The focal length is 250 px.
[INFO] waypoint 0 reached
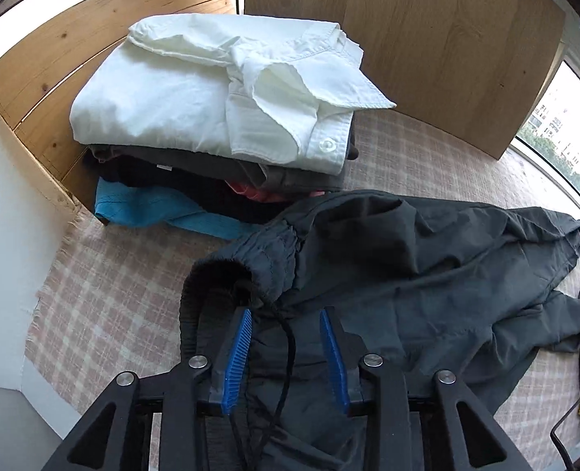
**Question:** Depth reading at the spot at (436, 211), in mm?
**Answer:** I'd estimate 263 mm.

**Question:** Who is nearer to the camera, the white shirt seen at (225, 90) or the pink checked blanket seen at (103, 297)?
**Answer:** Should be the white shirt.

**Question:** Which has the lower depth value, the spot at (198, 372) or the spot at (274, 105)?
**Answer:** The spot at (198, 372), I think.

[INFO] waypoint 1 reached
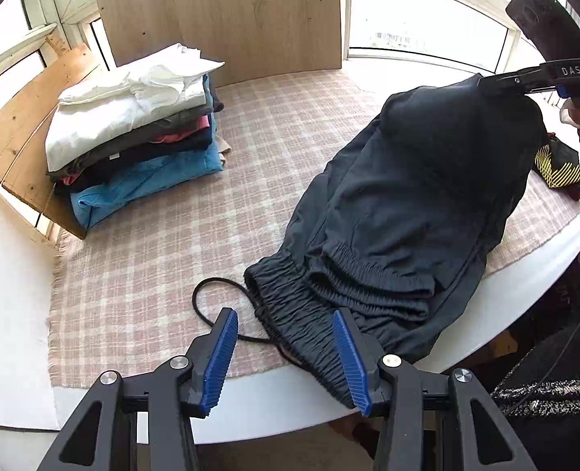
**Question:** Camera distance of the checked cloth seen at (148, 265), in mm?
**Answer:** About 267 mm.

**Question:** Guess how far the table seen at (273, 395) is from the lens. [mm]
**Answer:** That's 190 mm.

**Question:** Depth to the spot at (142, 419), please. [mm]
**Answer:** The spot at (142, 419) sits about 171 mm away.

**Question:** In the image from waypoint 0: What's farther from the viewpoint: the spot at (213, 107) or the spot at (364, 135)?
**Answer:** The spot at (364, 135) is further.

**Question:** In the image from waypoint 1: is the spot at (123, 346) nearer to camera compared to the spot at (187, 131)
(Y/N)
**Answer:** Y

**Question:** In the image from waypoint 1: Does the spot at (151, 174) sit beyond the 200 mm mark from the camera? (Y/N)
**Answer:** Y

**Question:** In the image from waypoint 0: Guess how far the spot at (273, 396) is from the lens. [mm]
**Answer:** Roughly 177 mm from the viewpoint.

